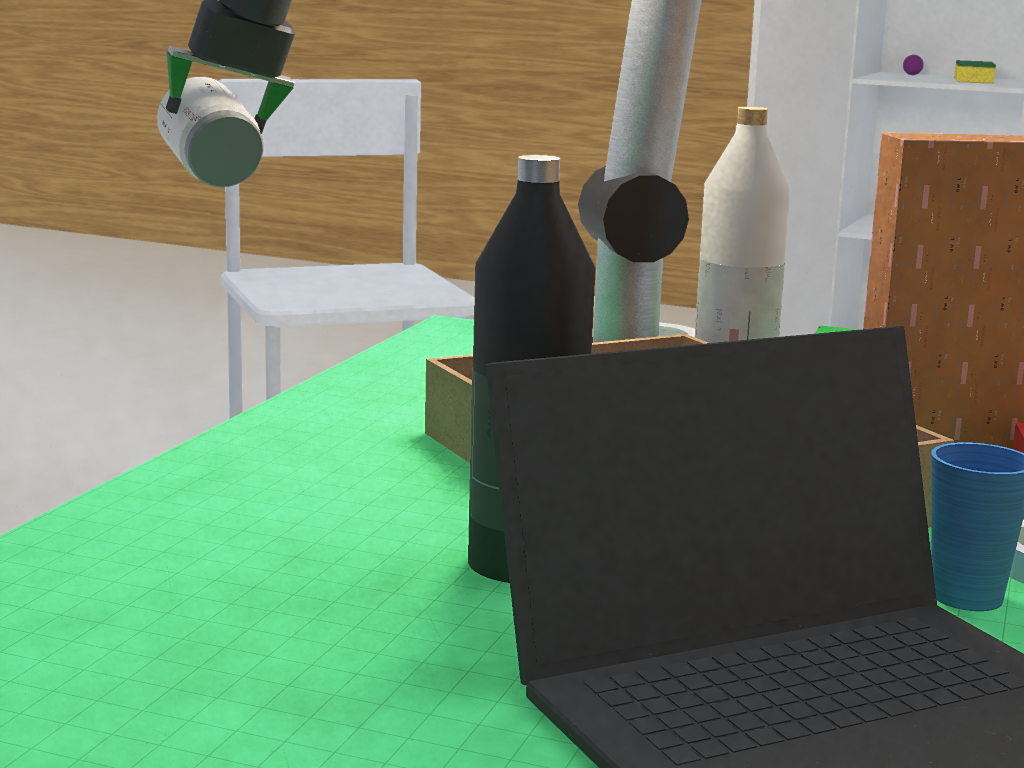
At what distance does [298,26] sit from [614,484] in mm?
4779

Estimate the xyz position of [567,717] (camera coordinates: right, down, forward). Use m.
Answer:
(0.033, 0.199, 0.913)

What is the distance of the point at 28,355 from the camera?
4258 millimetres

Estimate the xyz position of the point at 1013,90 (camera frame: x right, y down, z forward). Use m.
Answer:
(0.924, -0.541, 2.821)

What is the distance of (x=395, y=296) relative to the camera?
2979mm

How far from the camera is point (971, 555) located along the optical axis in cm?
110.1

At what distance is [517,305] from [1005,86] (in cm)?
205.8

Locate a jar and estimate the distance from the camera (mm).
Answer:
(212, 133), 1497 mm

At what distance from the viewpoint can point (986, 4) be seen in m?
3.057

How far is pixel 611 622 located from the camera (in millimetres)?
985

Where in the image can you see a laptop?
(739, 561)

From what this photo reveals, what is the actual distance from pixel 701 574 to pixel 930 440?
0.344 metres

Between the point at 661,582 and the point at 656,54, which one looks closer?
the point at 661,582

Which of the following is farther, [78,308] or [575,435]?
[78,308]

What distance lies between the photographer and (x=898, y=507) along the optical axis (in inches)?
42.84

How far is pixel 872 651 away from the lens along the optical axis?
101.4 centimetres

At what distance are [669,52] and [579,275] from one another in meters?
0.584

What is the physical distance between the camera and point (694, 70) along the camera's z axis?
4940mm

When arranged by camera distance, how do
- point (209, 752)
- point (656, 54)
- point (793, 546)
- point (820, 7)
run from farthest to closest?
point (820, 7) → point (656, 54) → point (793, 546) → point (209, 752)
